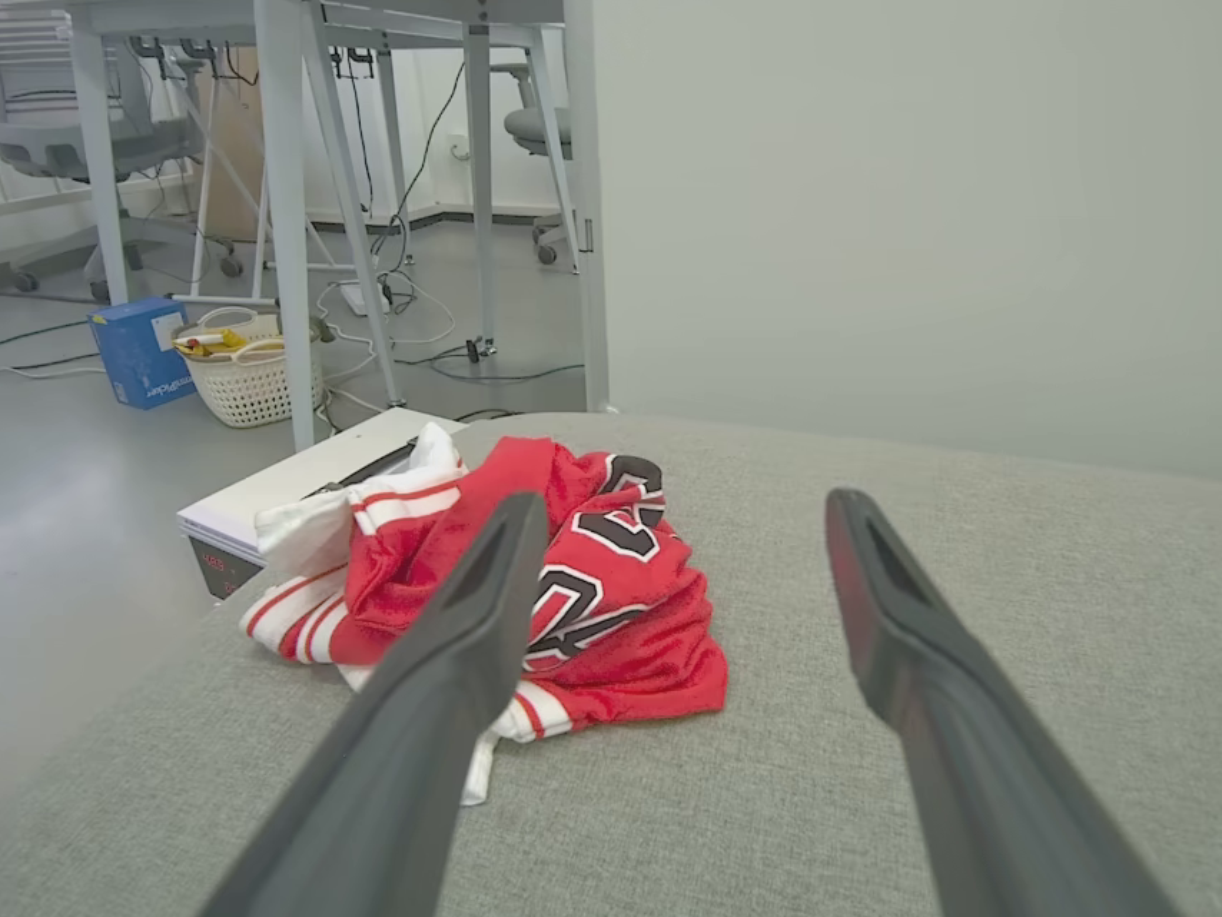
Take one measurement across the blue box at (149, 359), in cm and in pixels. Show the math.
Real size ≈ 21.2 cm
Endpoints: (132, 301), (162, 402)
Size in pixels = √((162 − 132)² + (402 − 301)²) = 105 px
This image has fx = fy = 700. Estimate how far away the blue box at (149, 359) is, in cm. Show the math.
Distance = focal length × real size ÷ size in pixels = 700 × 21.2 ÷ 105 = 141.3 cm
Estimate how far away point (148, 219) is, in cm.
249.2
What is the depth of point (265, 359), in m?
1.296
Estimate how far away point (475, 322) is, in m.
1.930
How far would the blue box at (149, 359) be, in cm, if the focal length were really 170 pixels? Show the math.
Distance = focal length × real size ÷ size in pixels = 170 × 21.2 ÷ 105 = 34.3 cm
